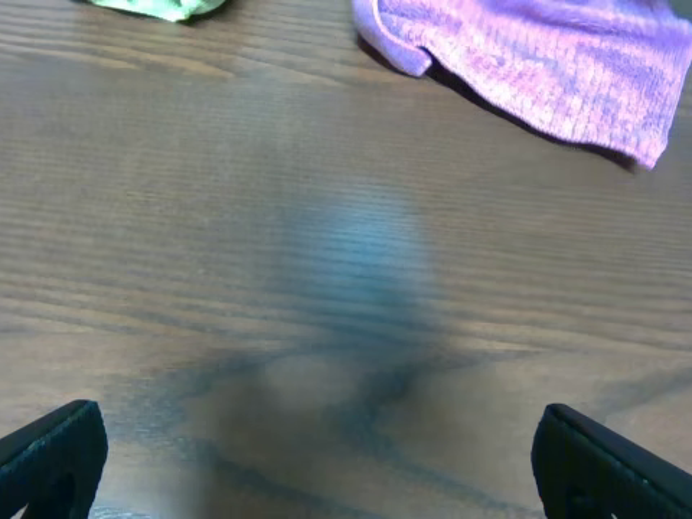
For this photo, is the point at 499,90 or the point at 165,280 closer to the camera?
the point at 165,280
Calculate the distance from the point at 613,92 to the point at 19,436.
0.378 m
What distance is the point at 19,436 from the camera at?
0.071 m
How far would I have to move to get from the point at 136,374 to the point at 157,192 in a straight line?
0.103 m
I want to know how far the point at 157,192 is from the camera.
0.256 m
